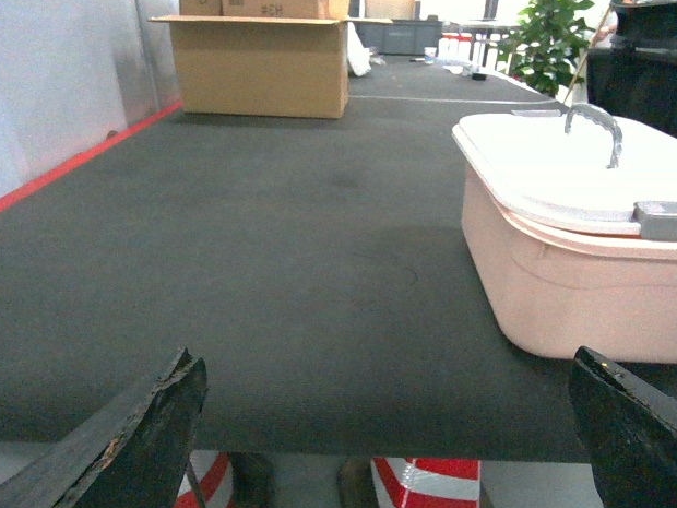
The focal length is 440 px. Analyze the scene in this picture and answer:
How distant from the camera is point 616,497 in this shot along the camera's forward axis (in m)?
0.083

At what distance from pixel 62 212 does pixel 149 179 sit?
168mm

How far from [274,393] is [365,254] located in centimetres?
25.1

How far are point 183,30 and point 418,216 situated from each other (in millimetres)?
884

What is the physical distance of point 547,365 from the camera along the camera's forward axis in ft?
1.326

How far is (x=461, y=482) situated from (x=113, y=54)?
1249 millimetres

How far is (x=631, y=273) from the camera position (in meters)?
0.329

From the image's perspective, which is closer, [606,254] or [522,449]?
[606,254]

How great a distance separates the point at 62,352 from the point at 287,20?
3.087 ft

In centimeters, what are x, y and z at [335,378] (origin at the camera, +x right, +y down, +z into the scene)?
(-0.2, 11.3, 39.5)

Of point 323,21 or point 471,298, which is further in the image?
point 323,21

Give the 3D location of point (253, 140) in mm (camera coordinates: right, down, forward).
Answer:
(-199, -268, 1050)

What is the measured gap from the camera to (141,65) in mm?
1227

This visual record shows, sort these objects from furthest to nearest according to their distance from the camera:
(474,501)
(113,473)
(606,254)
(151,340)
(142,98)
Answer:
(142,98) > (474,501) > (151,340) > (606,254) > (113,473)

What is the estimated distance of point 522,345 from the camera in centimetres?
40.1

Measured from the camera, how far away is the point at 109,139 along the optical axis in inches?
41.80

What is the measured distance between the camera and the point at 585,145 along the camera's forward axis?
46.1cm

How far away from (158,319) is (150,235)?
20.5 centimetres

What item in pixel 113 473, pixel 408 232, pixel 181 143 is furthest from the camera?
pixel 181 143

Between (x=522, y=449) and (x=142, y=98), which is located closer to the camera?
(x=522, y=449)

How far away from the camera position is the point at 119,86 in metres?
1.117

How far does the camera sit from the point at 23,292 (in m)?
0.504

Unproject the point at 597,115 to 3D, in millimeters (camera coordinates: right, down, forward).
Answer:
(250, -134, 421)
